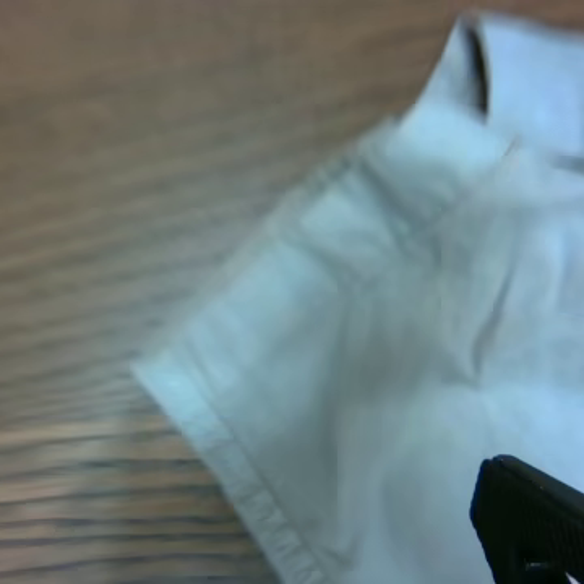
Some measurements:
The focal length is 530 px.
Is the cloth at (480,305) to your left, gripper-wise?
No.
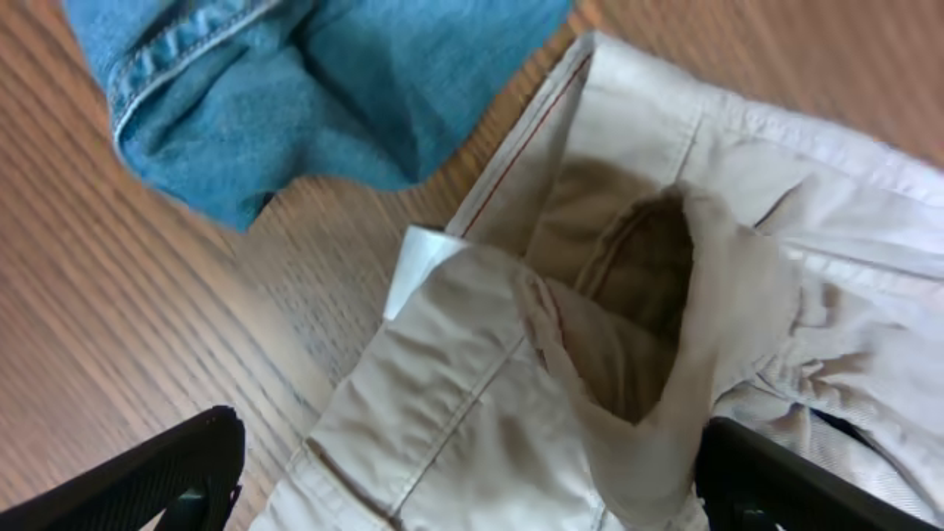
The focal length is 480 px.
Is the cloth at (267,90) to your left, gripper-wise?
Yes.
